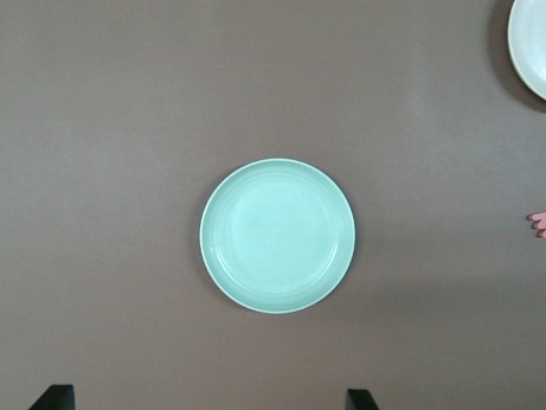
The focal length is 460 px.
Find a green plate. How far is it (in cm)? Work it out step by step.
Location: (276, 234)
Edge pixels: (200, 236), (354, 236)
Size in the image = 354 - 200 = 154 px
True size ~ 19.8 cm
Distance from the camera = focal length * true size / size in the image = 460 * 19.8 / 154 = 59.1 cm
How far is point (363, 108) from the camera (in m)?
0.603
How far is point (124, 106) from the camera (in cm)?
60.3
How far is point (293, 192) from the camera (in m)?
0.605
